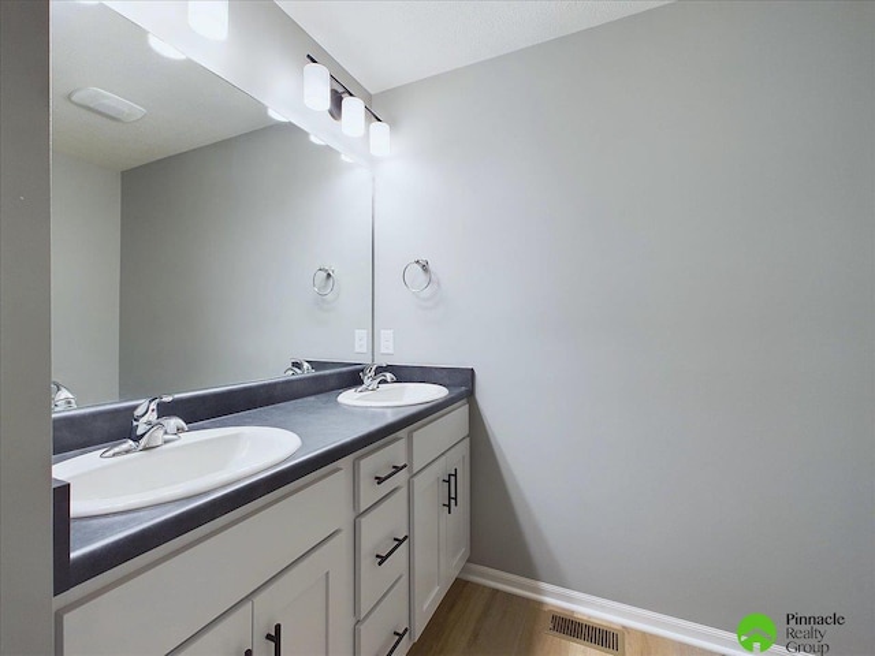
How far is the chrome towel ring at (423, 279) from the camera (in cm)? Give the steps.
Endpoints: (417, 258), (417, 293)
True span ~ 17.3 cm
Span in pixels = 293 - 258 = 35 px
Focal length ~ 390 px
Depth = focal length * true span / span in pixels = 390 * 17.3 / 35 = 192.8 cm
